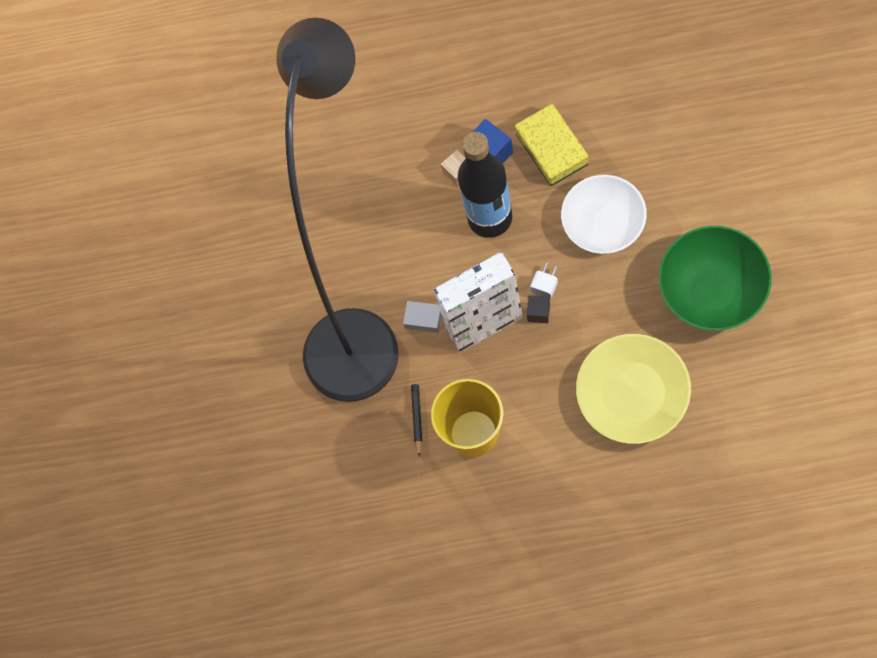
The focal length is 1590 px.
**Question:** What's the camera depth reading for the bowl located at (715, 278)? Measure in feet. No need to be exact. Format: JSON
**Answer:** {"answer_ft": 7}

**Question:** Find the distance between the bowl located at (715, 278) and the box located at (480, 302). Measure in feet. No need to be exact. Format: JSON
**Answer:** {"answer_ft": 1}

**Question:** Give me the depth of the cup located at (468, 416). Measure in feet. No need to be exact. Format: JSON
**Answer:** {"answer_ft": 7}

